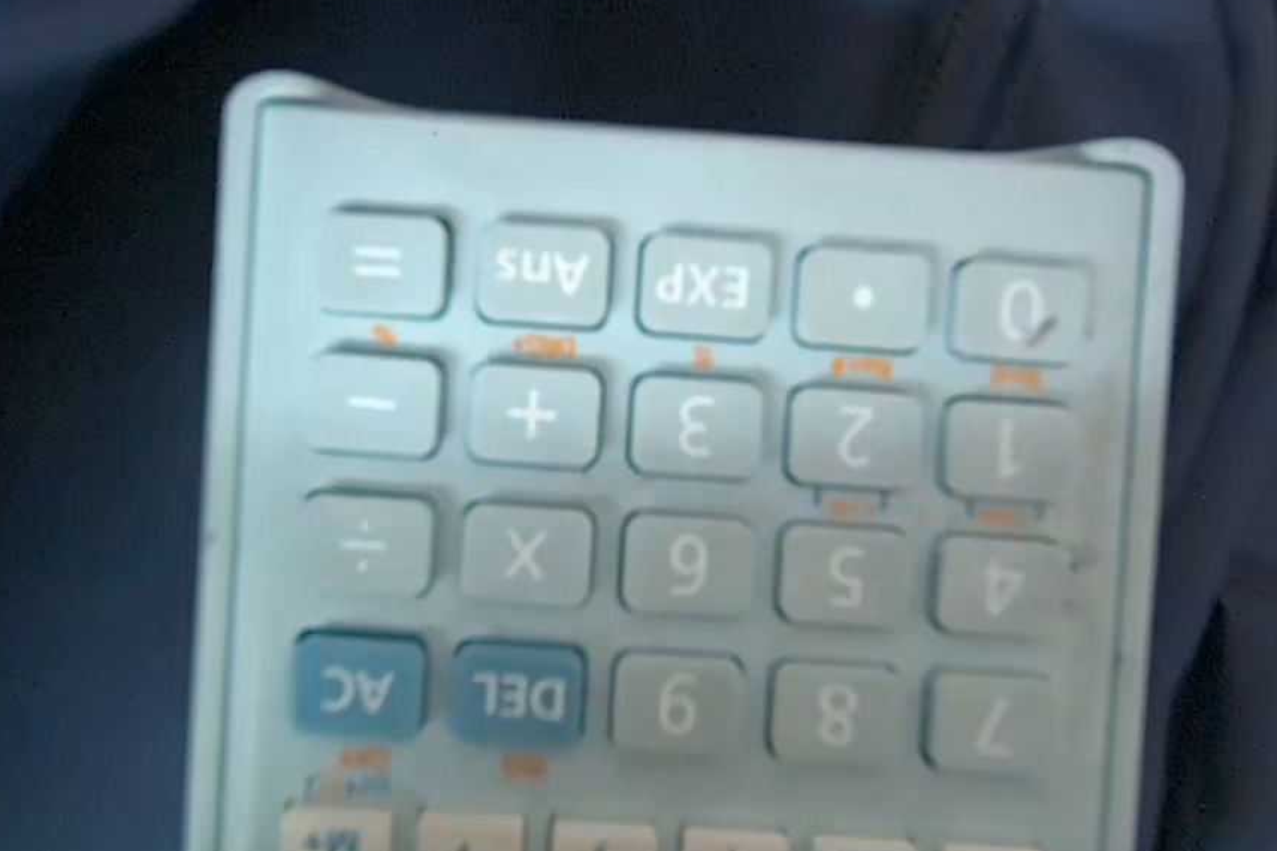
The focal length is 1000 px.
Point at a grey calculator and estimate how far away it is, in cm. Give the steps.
Location: (667, 533)
Edges: (193, 692), (1138, 745)
Span in pixels = sqrt((1138 - 193)^2 + (745 - 692)^2) = 946 px
True span ≈ 8.7 cm
Distance from the camera = focal length * true span / span in pixels = 1000 * 8.7 / 946 = 9.2 cm
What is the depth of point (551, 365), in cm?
9.2
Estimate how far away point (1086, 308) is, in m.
0.095
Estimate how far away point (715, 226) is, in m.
0.093
